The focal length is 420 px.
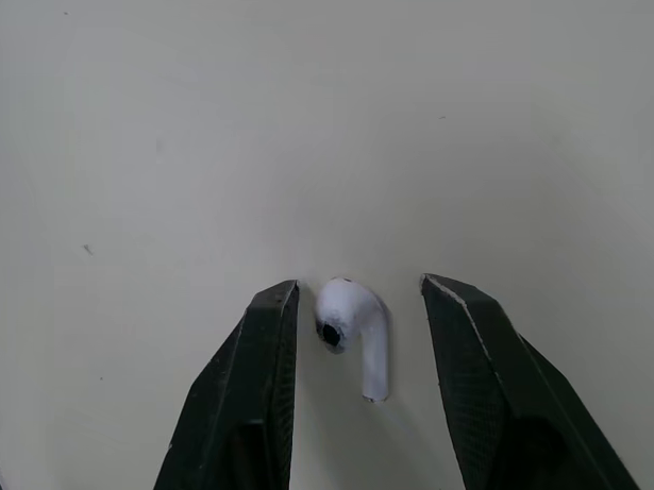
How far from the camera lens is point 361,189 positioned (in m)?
0.104

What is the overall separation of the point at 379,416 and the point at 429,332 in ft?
0.079

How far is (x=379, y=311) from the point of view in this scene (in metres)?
0.100

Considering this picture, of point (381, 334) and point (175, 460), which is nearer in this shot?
point (175, 460)

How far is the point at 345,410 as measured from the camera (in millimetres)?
102

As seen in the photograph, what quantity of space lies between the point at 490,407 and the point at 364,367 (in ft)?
0.133

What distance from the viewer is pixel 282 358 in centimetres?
7.4

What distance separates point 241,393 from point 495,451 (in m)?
0.040

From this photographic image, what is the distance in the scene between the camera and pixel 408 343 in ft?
0.330

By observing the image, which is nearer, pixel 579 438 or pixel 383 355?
pixel 579 438

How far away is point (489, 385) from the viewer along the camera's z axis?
6.3 cm

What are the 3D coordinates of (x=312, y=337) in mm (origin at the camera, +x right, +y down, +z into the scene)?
(-4, 23, 104)

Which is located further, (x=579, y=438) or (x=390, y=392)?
(x=390, y=392)

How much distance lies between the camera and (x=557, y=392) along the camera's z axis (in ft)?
0.201

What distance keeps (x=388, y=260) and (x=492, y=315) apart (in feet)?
0.113

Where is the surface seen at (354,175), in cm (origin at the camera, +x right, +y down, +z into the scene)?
(0.7, -1.7, 10.4)

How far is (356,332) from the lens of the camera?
0.098m

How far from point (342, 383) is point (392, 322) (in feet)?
0.064

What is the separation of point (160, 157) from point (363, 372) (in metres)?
0.080

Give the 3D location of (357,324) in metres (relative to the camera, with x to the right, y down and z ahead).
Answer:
(0.007, 0.019, 0.097)

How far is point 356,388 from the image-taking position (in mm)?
101
